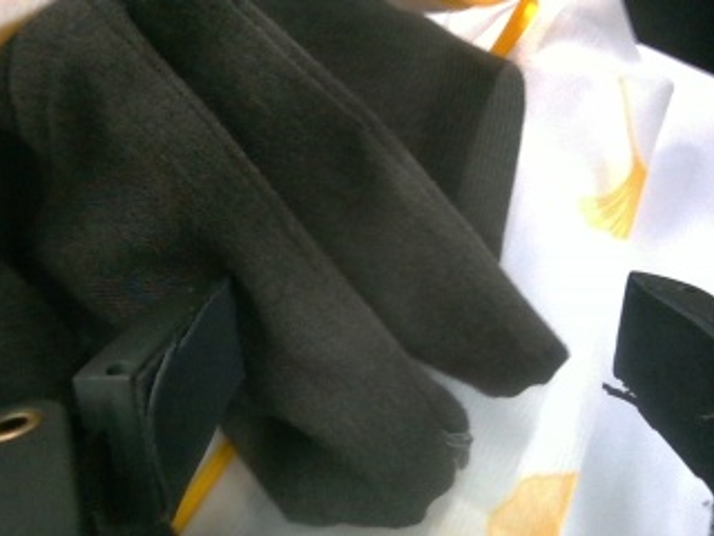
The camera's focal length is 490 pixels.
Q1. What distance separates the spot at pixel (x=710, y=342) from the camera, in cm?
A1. 6.9 centimetres

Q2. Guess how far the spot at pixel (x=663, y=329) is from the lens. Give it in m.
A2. 0.077 metres

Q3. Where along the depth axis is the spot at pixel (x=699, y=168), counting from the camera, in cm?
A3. 20.0 centimetres

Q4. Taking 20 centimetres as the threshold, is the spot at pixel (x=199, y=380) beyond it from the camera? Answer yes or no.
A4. no

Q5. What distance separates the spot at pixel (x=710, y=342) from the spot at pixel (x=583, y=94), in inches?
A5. 6.3 inches

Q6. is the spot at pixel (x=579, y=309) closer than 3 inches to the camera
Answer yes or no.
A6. no

